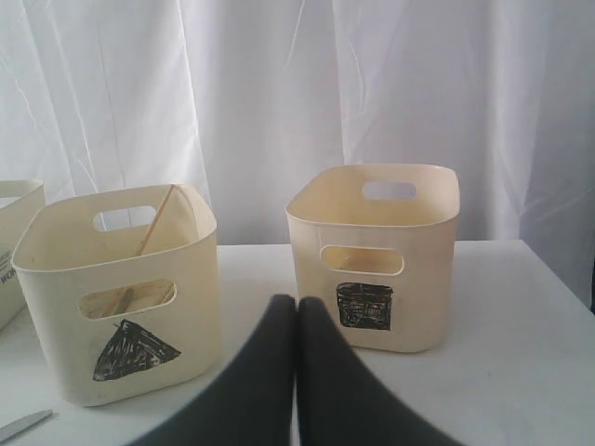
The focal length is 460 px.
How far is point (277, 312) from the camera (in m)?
0.10
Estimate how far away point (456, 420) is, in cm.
38.9
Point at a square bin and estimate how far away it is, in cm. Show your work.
Location: (428, 269)
Edge pixels: (294, 258), (452, 258)
Apparent size = 452 - 294 = 158 px
True size: about 15.7 cm
Distance = focal length * true size / apparent size = 460 * 15.7 / 158 = 45.7 cm
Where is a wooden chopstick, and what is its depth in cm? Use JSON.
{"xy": [152, 227], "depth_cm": 61.6}
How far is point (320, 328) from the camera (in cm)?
9.7
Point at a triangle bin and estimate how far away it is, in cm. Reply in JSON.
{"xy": [56, 307], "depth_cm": 38.9}
